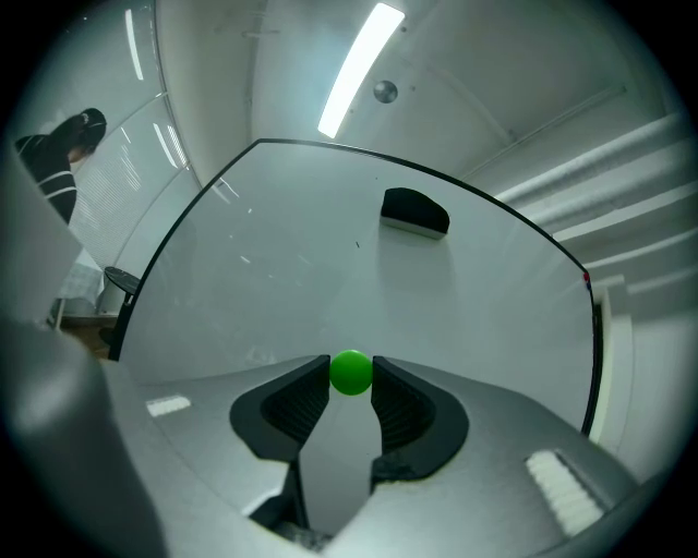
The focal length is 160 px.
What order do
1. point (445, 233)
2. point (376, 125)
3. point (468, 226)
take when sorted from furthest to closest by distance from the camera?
1. point (376, 125)
2. point (468, 226)
3. point (445, 233)

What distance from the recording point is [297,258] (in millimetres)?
240

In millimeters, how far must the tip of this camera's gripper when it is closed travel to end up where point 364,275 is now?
141

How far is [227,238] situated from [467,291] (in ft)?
1.370

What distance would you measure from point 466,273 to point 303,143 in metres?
0.499

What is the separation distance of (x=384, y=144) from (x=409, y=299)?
7.148ft

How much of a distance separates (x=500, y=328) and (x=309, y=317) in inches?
11.66

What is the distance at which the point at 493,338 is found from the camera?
0.656ft

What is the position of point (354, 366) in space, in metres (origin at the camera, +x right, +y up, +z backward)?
(0.003, -0.063, -0.106)

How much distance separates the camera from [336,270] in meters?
0.235

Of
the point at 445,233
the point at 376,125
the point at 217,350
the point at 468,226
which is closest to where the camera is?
the point at 217,350

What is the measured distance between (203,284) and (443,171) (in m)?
2.327

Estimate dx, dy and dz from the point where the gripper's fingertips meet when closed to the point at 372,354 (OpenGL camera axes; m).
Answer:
(0.033, -0.045, -0.088)

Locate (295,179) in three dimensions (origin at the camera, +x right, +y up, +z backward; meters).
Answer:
(-0.119, 0.207, -0.310)

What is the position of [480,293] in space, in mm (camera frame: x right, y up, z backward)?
(209, -28, -226)

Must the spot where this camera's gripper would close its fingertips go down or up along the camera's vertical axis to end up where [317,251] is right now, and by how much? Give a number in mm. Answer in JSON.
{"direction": "up", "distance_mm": 92}

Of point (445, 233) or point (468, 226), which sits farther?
point (468, 226)

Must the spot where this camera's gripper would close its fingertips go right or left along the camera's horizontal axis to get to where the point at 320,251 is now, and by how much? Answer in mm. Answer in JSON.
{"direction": "left", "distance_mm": 40}

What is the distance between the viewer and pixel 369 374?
0.105 meters

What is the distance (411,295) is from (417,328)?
0.150 feet

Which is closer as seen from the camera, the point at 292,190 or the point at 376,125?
the point at 292,190

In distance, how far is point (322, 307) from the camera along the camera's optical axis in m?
0.215

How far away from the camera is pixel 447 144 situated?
133.3cm

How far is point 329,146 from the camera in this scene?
361 mm

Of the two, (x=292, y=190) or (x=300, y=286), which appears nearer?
(x=300, y=286)

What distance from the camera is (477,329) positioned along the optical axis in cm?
20.6

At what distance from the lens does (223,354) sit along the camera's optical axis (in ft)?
0.604
